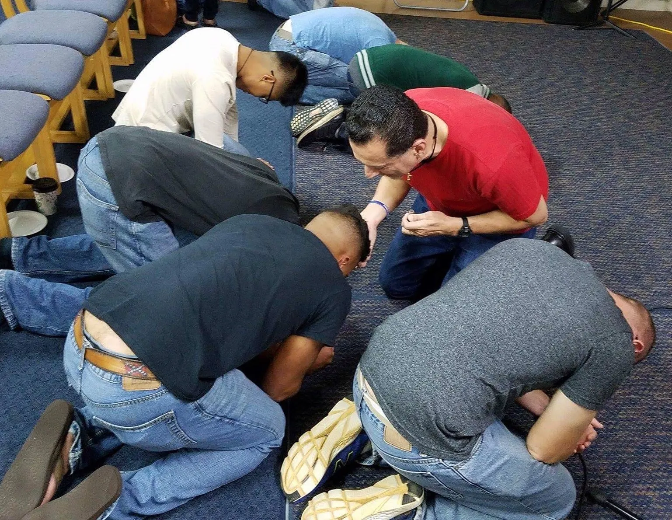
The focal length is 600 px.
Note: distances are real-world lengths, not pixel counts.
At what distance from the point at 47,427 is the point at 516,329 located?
1.02 metres

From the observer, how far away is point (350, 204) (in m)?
2.54

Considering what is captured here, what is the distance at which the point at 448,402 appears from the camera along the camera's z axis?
1108 mm

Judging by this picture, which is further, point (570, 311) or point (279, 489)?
point (279, 489)

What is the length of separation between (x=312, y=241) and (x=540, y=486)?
0.70 metres

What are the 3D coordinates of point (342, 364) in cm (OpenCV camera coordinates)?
(2, 32, 184)

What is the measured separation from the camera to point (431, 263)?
2.04 metres

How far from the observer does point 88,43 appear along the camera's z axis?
256 cm

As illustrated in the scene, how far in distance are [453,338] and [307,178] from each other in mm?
1718

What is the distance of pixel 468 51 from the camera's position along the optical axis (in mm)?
4184

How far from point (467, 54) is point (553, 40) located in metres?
0.91

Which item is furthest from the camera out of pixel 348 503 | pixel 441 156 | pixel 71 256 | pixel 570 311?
pixel 71 256

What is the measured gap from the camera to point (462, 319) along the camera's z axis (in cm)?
113

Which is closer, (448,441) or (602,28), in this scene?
(448,441)

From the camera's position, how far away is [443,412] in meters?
1.11

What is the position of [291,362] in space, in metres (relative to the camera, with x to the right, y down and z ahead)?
(-0.10, 0.24, 1.40)

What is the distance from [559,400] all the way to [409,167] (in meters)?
0.68

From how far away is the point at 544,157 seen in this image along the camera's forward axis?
121 inches

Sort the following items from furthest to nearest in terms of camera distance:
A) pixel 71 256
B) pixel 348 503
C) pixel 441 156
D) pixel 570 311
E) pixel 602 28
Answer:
pixel 602 28, pixel 71 256, pixel 441 156, pixel 348 503, pixel 570 311

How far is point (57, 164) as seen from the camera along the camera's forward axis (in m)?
2.59

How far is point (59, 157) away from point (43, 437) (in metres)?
1.74

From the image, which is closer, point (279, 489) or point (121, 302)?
point (121, 302)

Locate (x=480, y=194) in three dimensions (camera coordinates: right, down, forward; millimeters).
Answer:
(403, -181, 1661)
